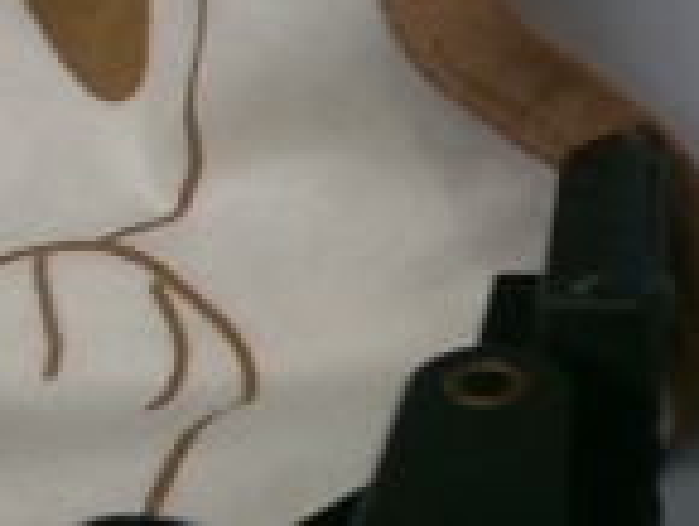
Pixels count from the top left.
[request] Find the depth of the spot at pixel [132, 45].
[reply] The spot at pixel [132, 45] sits about 12.1 centimeters away.
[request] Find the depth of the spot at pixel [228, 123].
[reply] The spot at pixel [228, 123] sits about 10.9 centimeters away.
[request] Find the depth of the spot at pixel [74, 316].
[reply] The spot at pixel [74, 316] sits about 11.0 centimeters away.
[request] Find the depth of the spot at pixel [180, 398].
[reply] The spot at pixel [180, 398] sits about 10.4 centimeters away.
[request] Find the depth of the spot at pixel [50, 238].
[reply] The spot at pixel [50, 238] sits about 11.5 centimeters away.
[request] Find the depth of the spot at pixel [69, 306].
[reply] The spot at pixel [69, 306] sits about 11.1 centimeters away.
